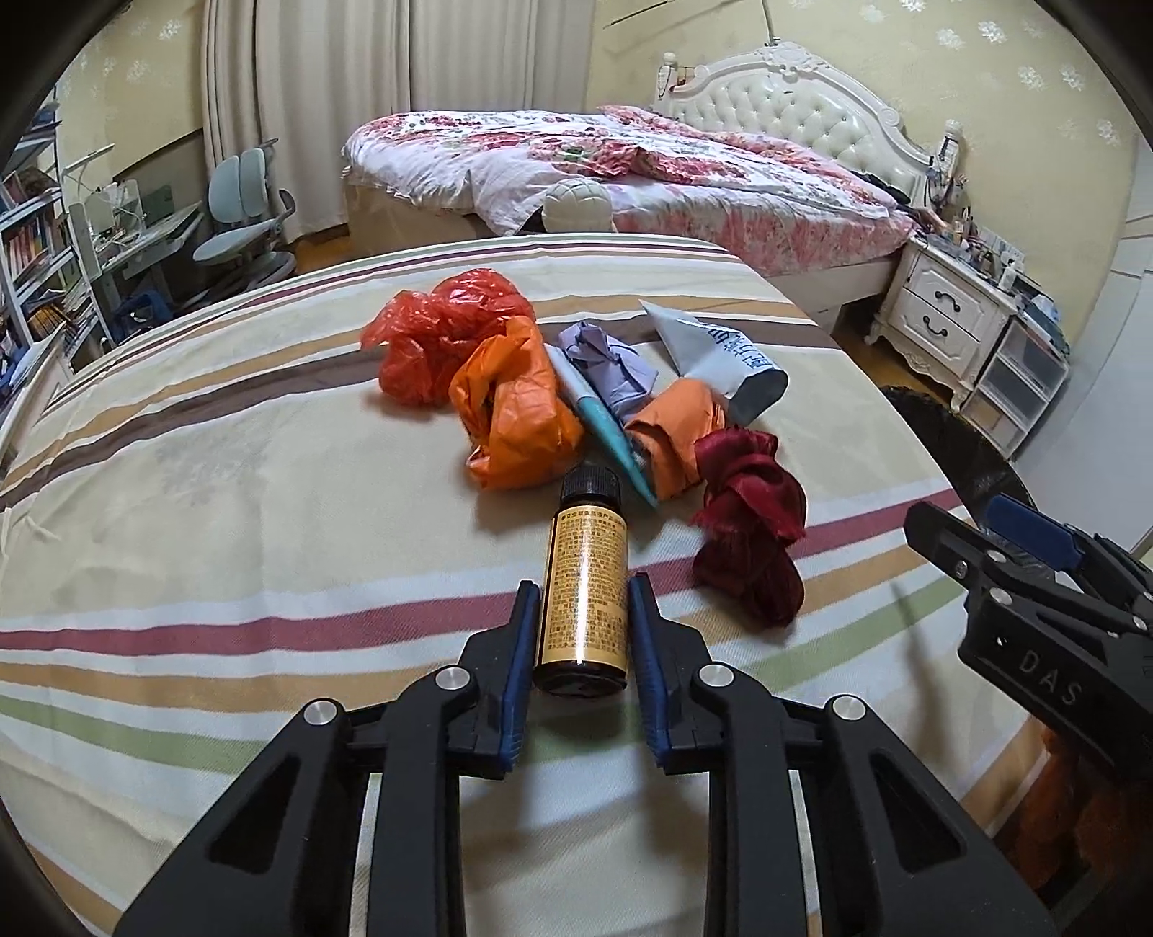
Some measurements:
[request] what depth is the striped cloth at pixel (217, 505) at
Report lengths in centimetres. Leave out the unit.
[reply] 14.0
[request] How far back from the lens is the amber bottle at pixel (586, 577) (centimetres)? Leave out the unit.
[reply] 10.9
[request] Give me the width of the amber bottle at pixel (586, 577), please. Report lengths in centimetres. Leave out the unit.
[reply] 2.1
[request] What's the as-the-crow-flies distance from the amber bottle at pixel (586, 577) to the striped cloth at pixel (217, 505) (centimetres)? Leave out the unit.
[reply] 16.0
